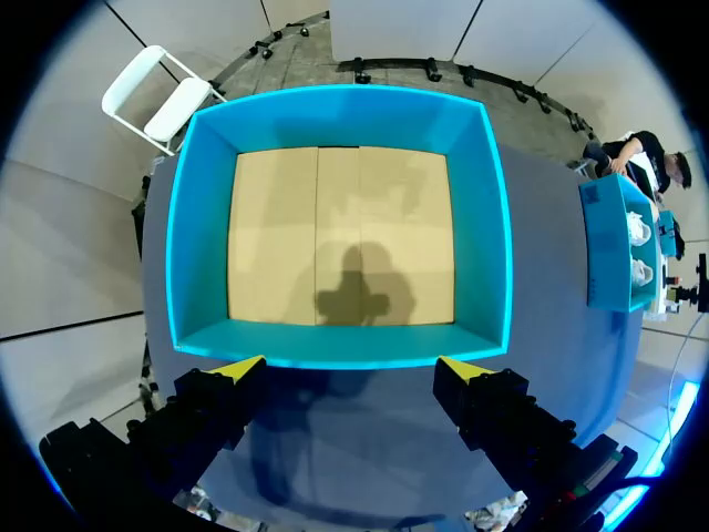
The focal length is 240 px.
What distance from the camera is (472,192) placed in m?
0.269

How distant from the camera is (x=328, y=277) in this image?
33.8 cm

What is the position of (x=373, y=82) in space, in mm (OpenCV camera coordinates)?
(137, -1211, 1140)

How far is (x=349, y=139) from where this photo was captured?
31.7cm

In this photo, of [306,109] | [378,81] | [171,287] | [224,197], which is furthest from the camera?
[378,81]

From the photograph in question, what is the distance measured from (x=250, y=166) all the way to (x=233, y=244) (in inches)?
5.20

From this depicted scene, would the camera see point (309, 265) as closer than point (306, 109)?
No

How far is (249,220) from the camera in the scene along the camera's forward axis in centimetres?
33.6

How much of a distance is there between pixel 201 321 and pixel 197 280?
55 millimetres

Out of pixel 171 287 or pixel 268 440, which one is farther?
pixel 268 440

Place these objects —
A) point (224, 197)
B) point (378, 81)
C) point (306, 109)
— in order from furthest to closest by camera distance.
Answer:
point (378, 81) → point (224, 197) → point (306, 109)

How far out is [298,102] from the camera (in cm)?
22.5

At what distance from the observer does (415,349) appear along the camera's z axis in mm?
231

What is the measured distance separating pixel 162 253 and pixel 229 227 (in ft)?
0.566

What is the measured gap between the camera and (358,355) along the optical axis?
22.2cm

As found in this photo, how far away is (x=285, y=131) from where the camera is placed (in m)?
0.287

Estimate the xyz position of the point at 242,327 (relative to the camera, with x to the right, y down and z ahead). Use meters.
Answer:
(-0.154, 0.078, 0.296)

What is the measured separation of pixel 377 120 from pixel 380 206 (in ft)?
0.422

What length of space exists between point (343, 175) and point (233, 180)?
18.6 centimetres

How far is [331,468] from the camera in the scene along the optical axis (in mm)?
342

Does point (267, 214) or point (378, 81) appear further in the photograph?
point (378, 81)

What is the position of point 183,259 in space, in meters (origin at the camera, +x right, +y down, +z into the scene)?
(-0.201, -0.014, 0.226)

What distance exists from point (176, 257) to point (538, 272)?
1.881ft
